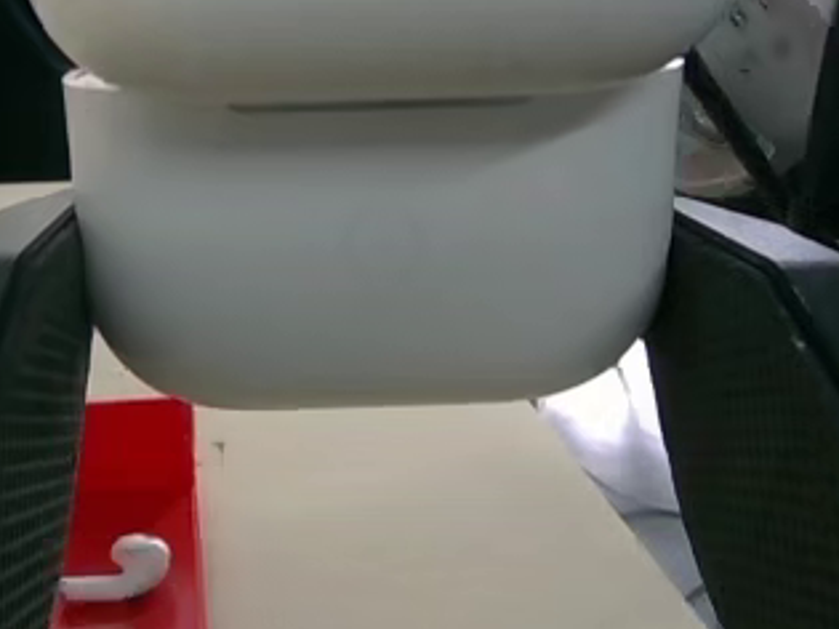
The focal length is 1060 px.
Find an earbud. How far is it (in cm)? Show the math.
Location: (142, 555)
Opposite edges: (83, 600), (164, 544)
Apparent size = √((164 - 83)² + (600 - 544)²) = 98 px
True size ≈ 2.8 cm
Depth = focal length · true size / apparent size = 1060 · 2.8 / 98 = 30.3 cm
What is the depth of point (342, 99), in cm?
7.8
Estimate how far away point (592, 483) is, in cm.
39.4
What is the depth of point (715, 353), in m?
0.081
